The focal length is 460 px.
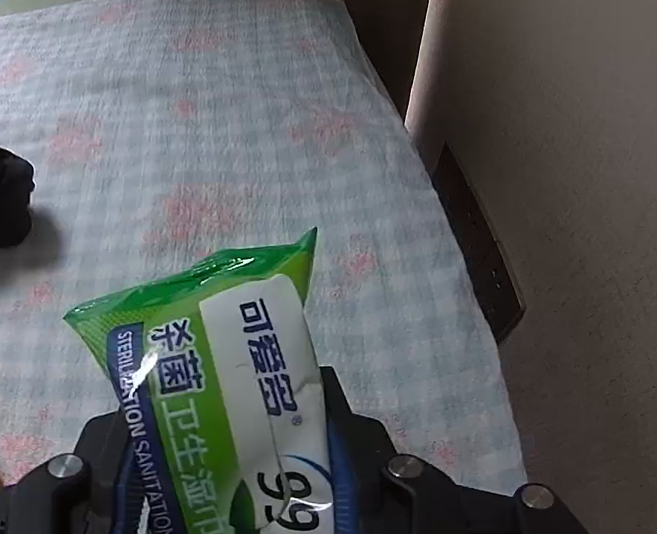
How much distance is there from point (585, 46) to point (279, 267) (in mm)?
338

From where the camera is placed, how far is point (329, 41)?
340 millimetres

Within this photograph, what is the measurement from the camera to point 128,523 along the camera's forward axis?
66 millimetres

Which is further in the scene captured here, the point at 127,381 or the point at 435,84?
the point at 435,84

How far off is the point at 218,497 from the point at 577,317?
35.7 centimetres

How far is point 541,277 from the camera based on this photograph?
40.1cm

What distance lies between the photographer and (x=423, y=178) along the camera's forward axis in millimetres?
256

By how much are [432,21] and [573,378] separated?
0.467 metres

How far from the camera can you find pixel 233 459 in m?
0.084

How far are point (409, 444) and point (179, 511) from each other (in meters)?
0.115

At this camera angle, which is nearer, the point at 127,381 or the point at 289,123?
the point at 127,381

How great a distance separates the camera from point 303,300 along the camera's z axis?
0.350 ft

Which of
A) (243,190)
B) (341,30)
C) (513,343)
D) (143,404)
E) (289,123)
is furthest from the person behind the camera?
(513,343)

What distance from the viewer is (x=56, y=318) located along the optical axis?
19.0 centimetres

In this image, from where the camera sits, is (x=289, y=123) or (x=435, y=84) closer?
(x=289, y=123)

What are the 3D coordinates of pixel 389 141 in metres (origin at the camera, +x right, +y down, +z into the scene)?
(0.039, -0.076, 0.274)

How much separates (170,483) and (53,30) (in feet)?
1.497

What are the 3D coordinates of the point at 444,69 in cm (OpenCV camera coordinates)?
(16.0, -25.2, 54.4)

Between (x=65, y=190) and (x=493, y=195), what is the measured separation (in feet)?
1.366

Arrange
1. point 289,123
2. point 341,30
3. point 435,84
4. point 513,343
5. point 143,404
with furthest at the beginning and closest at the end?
point 435,84
point 513,343
point 341,30
point 289,123
point 143,404

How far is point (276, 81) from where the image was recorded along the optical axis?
1.012 ft

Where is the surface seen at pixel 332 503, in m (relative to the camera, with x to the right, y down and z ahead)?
(0.003, 0.047, 0.084)

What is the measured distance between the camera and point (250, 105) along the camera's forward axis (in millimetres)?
288
